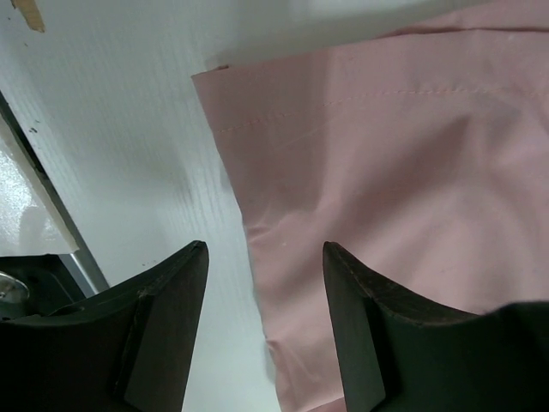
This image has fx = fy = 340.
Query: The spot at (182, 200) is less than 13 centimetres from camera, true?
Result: No
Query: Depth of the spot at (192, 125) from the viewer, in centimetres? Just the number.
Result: 14.2
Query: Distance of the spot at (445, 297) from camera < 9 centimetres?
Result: No
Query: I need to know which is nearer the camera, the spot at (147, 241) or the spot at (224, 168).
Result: spot at (224, 168)
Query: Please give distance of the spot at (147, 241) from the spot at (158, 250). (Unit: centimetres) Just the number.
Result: 0.8
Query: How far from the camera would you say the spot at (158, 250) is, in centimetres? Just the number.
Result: 18.8
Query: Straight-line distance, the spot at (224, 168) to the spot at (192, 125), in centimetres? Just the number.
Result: 2.4
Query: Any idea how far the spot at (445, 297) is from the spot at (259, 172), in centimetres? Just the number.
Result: 13.0
